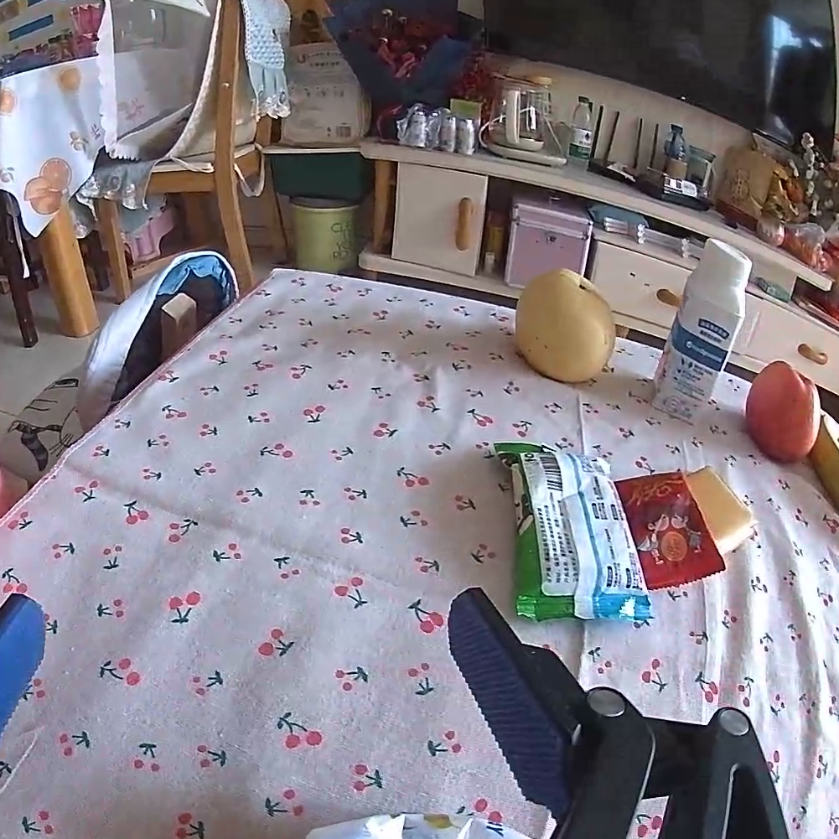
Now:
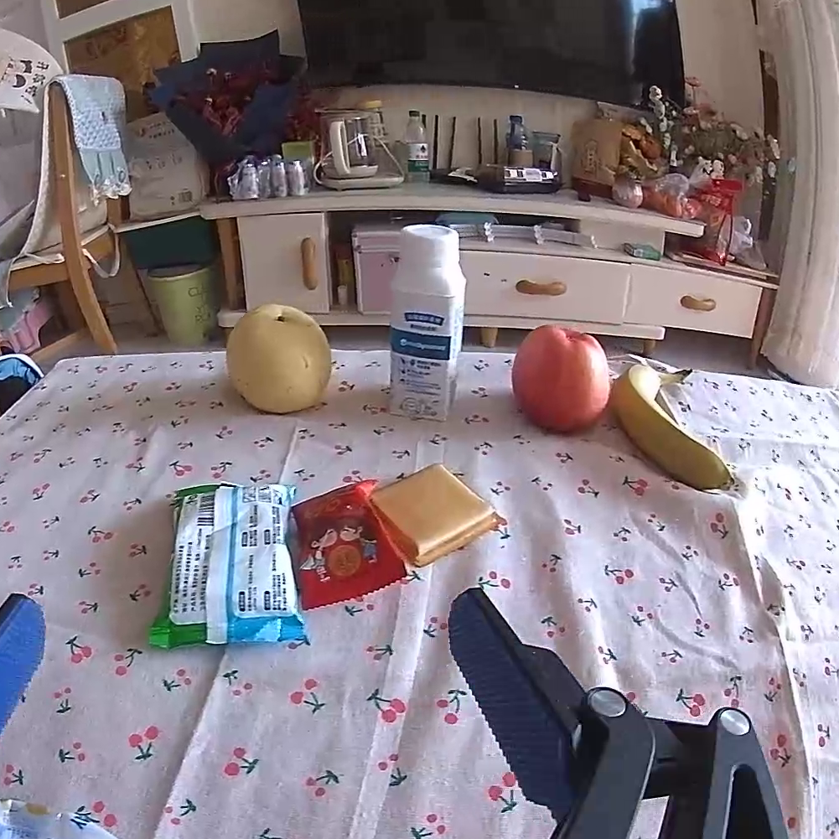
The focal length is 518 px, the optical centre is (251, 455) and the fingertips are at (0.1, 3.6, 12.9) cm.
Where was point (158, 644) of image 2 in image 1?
[526, 614]
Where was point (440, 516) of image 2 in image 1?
[724, 518]
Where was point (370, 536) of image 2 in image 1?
[694, 527]
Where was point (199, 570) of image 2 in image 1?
[562, 538]
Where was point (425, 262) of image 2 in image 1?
[727, 280]
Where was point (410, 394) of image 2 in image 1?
[676, 393]
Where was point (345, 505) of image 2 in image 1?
[675, 494]
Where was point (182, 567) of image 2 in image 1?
[546, 532]
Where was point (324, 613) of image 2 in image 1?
[658, 596]
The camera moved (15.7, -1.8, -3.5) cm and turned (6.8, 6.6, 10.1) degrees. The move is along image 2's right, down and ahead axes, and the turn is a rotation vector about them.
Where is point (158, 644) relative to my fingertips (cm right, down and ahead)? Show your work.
In image 1: (526, 614)
Lens distortion: too large to triangulate
Depth by eye ≈ 23.8 cm
Right of the camera ≈ -4.5 cm
Down from the camera ≈ 9.2 cm
Offset = (right, down, depth) - fingertips = (-4.5, 9.2, 23.8) - (0.1, 3.6, 12.9) = (-4.6, 5.6, 10.9) cm
Between the fingers? no
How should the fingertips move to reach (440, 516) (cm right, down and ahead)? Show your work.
In image 1: (724, 518)
Lens distortion: too large to triangulate
Depth by eye ≈ 27.3 cm
Right of the camera ≈ 10.5 cm
Down from the camera ≈ 3.4 cm
Offset = (right, down, depth) - fingertips = (10.5, 3.4, 27.3) - (0.1, 3.6, 12.9) = (10.4, -0.2, 14.4) cm
Between the fingers? no
